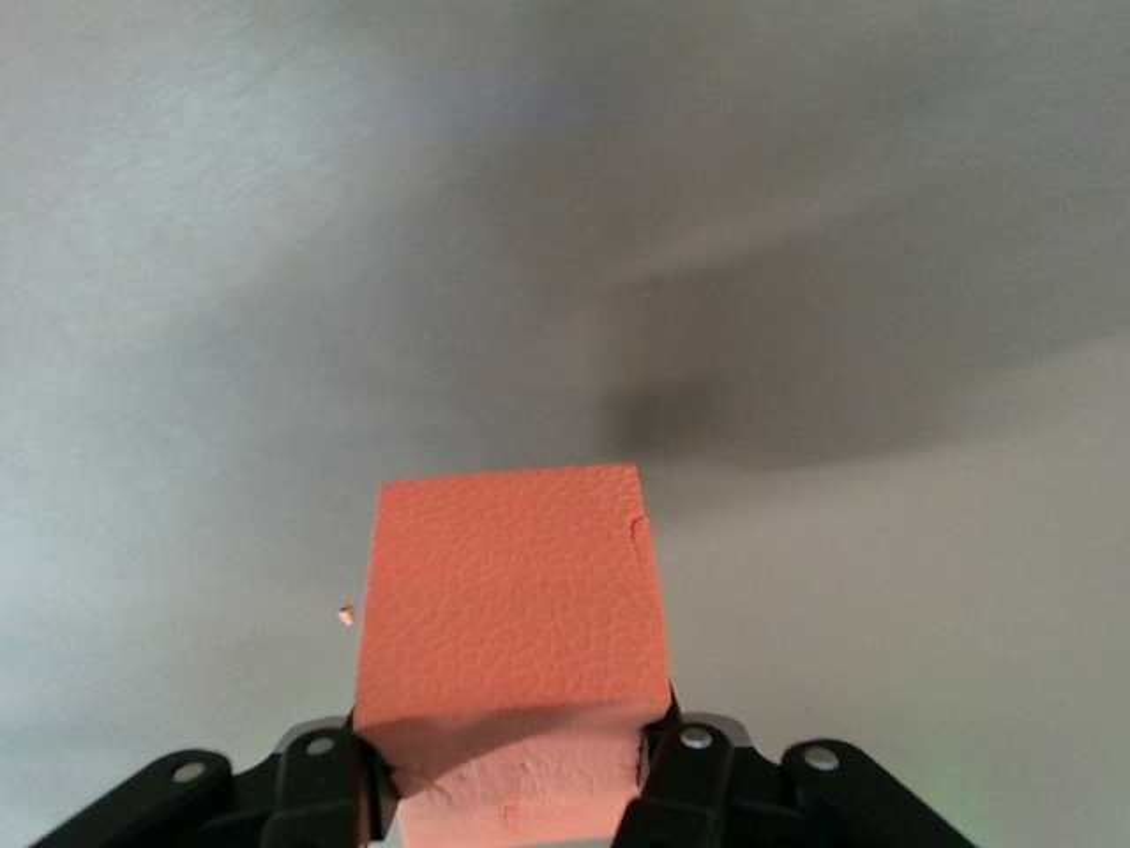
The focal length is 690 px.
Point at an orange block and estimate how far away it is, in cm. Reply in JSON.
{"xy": [512, 675], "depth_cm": 11.5}
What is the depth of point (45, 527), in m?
0.348
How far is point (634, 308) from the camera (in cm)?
19.7
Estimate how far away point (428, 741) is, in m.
0.115
